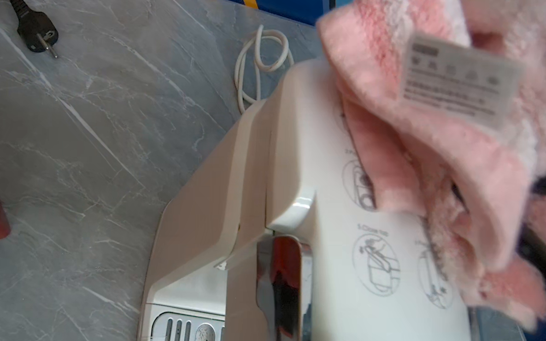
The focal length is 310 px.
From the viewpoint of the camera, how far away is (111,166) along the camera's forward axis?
0.315 meters

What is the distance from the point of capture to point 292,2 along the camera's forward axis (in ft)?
1.988

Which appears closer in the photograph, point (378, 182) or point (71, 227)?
point (378, 182)

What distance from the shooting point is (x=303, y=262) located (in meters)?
0.113

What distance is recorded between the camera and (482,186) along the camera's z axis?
11.9 cm

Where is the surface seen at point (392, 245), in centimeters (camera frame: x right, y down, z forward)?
(4.7, 2.9, 13.5)

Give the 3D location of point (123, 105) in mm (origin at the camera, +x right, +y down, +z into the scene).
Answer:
(-182, -74, 352)

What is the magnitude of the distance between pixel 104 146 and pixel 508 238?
336 mm

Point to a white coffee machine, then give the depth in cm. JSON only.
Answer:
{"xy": [405, 326], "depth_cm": 12.1}

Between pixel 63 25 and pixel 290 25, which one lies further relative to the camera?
pixel 290 25

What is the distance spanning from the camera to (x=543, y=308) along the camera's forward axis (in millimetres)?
131

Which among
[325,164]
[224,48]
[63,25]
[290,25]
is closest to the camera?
[325,164]

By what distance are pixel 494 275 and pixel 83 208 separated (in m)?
0.312

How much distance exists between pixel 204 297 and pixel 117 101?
0.237m

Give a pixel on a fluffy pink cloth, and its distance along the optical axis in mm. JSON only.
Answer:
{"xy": [499, 135], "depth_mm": 120}

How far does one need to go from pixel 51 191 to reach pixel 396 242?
0.988ft

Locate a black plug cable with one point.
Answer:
(36,29)

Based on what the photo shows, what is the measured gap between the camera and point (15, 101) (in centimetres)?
28.6

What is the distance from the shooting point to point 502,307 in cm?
13.4

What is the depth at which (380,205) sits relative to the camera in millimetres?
140
